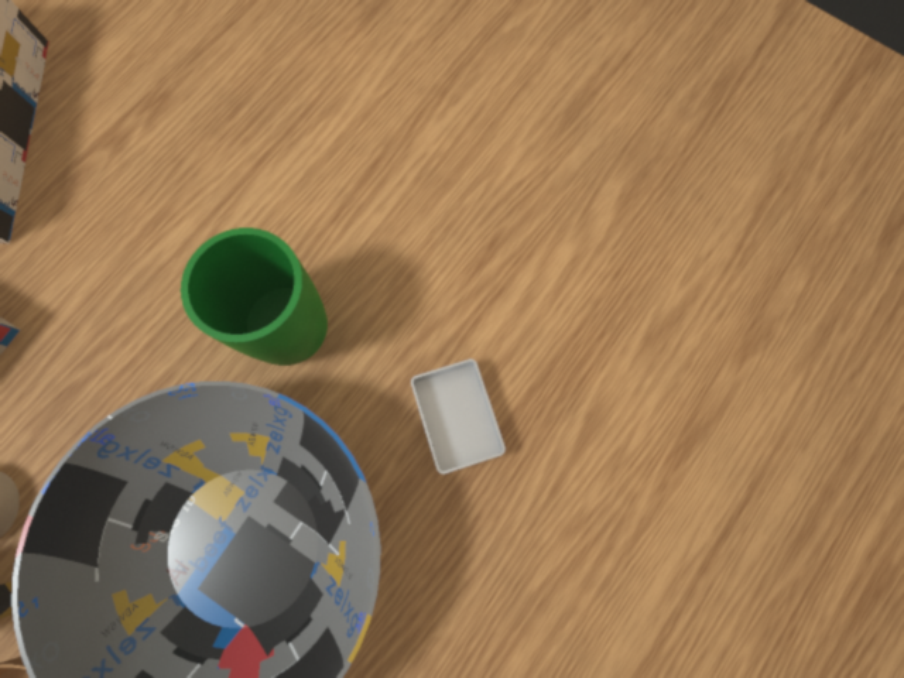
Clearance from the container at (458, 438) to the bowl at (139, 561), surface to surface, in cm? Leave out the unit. 6.0
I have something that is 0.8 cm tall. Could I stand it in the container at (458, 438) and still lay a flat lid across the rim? yep
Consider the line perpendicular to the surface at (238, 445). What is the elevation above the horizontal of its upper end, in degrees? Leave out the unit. 41
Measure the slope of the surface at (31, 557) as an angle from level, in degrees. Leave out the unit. 73
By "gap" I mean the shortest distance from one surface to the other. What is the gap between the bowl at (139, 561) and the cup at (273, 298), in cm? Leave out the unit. 2.0
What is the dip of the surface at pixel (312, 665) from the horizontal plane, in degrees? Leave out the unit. 57
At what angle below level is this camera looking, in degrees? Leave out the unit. 76
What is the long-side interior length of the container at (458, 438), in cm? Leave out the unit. 6.8
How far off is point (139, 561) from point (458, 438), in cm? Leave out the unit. 23.0
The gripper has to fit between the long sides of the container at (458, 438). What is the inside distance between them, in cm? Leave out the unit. 4.6
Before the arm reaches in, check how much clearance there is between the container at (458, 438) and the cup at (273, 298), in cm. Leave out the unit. 7.4
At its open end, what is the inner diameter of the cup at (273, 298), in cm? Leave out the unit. 6.4
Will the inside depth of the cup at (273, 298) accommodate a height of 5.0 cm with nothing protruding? yep
